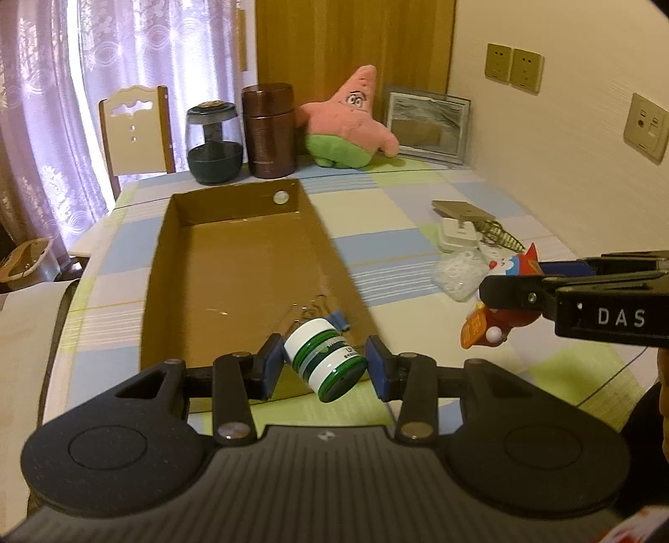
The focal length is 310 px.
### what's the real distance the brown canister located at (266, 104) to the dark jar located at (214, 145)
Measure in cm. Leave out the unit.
13.4

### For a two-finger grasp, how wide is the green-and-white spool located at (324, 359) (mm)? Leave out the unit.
27

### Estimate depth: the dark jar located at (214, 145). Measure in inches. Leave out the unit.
22.7

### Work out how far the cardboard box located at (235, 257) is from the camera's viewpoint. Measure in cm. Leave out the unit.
43.1

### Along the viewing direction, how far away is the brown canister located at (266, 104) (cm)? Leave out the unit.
54.4

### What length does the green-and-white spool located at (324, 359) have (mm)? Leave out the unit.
38

